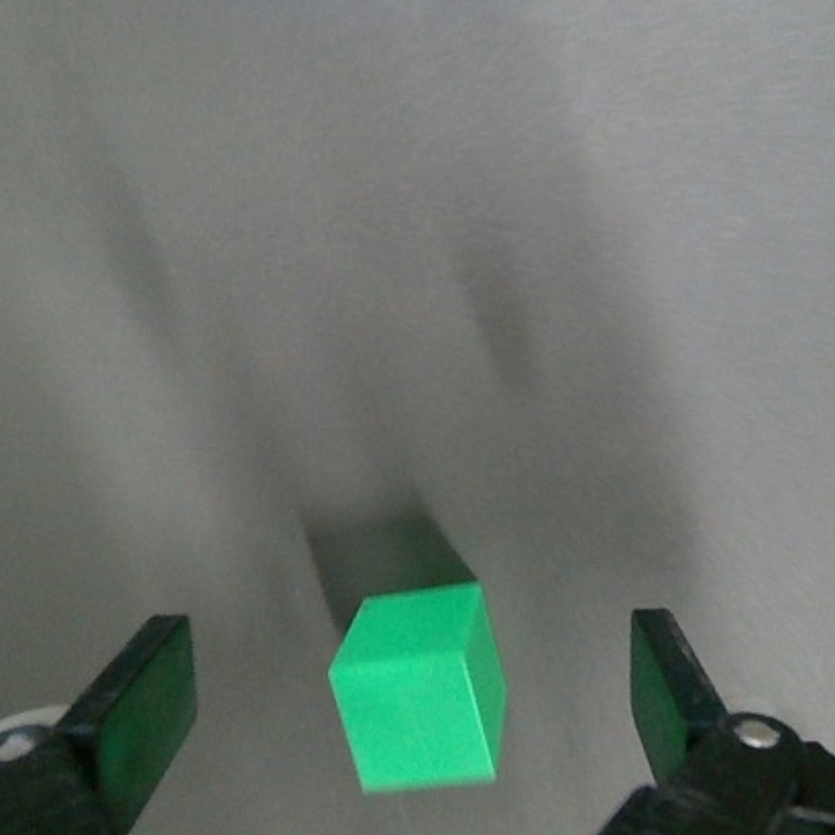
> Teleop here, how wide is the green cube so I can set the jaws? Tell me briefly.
4.5 cm wide.
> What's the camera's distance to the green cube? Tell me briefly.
18.8 cm from the camera.
